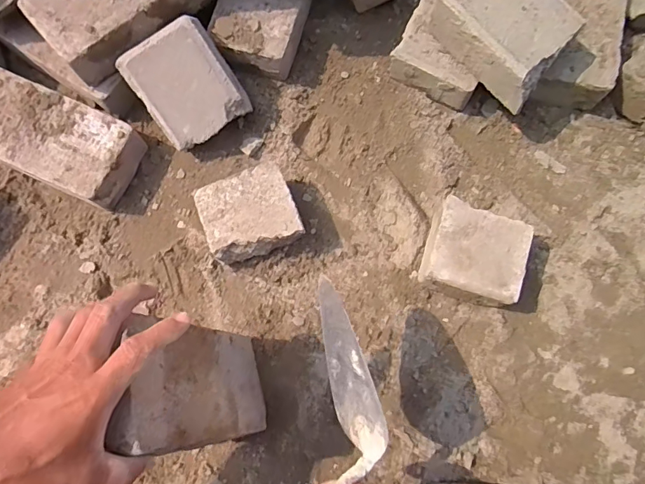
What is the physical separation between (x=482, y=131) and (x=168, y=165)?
1.386 ft

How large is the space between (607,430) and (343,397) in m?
0.326

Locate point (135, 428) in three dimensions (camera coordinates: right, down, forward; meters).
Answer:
(-0.134, 0.133, 0.328)

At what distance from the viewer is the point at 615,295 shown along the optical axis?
549 mm

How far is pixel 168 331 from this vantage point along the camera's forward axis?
0.321 m

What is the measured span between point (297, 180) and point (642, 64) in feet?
1.496

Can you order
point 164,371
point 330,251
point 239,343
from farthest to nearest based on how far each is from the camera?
1. point 330,251
2. point 239,343
3. point 164,371

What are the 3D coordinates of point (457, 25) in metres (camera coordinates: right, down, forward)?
(0.154, -0.248, 0.520)

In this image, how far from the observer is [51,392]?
0.299 metres

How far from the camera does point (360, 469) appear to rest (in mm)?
381

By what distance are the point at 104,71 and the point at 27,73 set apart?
0.175 metres

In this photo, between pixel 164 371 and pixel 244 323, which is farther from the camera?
pixel 244 323

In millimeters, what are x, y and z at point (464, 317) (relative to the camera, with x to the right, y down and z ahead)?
(174, 92, 556)

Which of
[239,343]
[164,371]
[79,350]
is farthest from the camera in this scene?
[239,343]

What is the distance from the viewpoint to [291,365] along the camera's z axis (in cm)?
54.0

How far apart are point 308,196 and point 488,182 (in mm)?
233

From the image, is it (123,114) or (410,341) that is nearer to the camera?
(410,341)

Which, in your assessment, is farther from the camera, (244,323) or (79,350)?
(244,323)

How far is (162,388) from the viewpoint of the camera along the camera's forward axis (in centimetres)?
36.7

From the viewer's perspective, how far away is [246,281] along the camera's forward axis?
563mm

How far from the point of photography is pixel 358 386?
0.390 meters

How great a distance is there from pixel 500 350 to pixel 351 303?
0.185 meters

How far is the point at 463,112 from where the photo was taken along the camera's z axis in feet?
2.038
